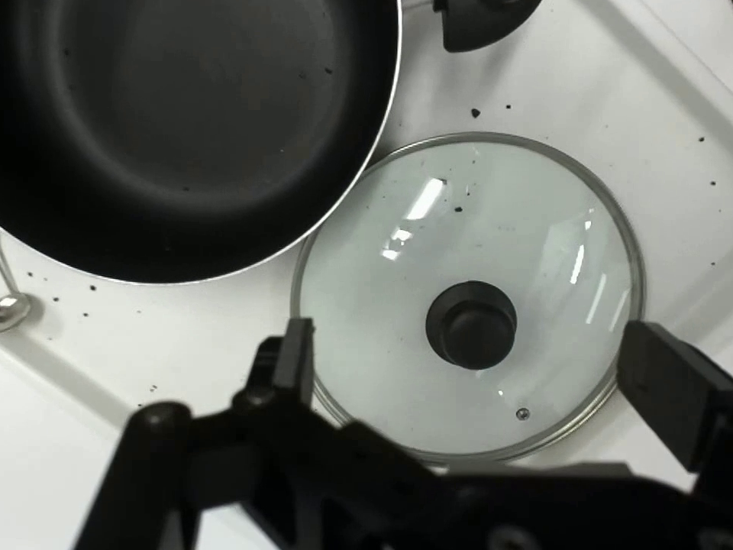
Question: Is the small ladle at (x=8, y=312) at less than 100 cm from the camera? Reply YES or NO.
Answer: YES

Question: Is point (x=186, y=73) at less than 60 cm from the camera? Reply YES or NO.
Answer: YES

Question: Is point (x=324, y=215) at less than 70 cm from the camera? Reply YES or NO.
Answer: YES

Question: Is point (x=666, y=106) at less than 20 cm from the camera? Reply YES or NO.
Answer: NO

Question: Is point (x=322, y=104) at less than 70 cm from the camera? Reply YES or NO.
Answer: YES

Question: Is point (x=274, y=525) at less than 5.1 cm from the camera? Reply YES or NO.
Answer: NO

